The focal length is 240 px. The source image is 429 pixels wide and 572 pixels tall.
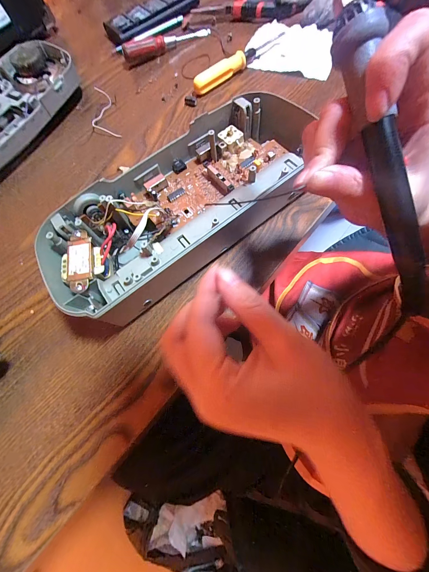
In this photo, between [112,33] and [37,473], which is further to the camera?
[112,33]

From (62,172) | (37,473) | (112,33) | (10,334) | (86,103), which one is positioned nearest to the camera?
(37,473)

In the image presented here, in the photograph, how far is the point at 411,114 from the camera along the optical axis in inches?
4.75

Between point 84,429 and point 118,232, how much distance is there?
18.2 cm

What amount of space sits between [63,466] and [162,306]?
0.15m

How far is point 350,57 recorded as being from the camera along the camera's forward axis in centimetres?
11.4

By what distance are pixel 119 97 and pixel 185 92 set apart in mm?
97

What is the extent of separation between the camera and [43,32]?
15.60 inches

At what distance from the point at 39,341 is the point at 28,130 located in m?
0.27

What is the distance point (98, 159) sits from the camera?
0.31 m

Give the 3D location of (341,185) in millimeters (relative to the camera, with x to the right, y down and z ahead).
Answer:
(70, -55, 129)

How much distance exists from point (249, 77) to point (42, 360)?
0.44 meters

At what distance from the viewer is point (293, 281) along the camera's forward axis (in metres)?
0.42

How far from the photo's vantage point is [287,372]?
110 millimetres

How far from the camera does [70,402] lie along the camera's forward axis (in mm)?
208

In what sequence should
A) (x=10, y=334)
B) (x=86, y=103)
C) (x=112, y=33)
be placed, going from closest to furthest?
(x=10, y=334) → (x=86, y=103) → (x=112, y=33)

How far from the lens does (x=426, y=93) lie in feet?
0.37

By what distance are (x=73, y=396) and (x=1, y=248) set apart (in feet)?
0.65

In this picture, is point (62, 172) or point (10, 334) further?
point (62, 172)

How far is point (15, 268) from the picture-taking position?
0.858ft

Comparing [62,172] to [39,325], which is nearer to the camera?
[39,325]

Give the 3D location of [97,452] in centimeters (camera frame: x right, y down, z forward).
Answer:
(-9.6, 13.6, 19.3)

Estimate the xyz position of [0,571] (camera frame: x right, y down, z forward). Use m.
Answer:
(-0.154, 0.206, 0.169)
